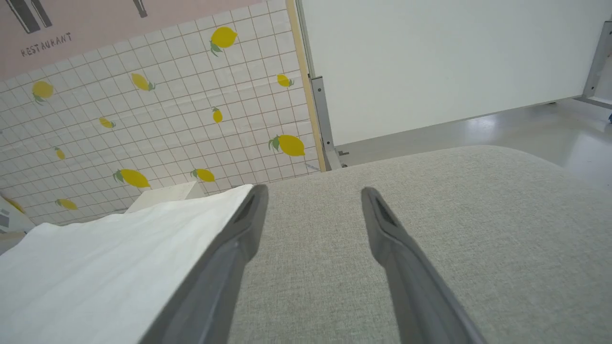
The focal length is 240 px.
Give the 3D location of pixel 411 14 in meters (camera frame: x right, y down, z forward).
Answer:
(0.357, -0.531, 0.778)

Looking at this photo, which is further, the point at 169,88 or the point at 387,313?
the point at 169,88

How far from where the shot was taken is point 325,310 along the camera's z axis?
152 mm

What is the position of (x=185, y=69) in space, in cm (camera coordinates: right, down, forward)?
(-34.2, -29.2, 66.7)

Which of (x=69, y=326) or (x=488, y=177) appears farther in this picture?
(x=488, y=177)

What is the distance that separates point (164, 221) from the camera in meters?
0.29

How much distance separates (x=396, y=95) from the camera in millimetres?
920

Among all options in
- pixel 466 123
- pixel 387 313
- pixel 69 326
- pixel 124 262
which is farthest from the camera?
pixel 466 123

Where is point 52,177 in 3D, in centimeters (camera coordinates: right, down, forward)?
(-93.8, 2.2, 83.2)

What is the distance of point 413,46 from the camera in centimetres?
83.1

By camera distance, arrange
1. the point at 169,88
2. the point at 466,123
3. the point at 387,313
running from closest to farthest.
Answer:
the point at 387,313
the point at 169,88
the point at 466,123

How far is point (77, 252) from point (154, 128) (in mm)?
578

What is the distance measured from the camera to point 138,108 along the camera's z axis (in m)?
0.72

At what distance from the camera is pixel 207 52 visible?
2.120 ft

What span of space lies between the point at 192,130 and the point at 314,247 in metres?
0.70

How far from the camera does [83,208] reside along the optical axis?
0.91 meters

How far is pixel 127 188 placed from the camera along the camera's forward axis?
0.87 metres

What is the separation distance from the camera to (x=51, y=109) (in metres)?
0.70

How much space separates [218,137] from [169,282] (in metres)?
0.64

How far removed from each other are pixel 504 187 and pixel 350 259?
7.79 inches

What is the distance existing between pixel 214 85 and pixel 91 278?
1.955 feet

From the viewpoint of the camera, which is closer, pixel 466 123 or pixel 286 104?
pixel 286 104

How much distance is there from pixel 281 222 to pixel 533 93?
124.8cm
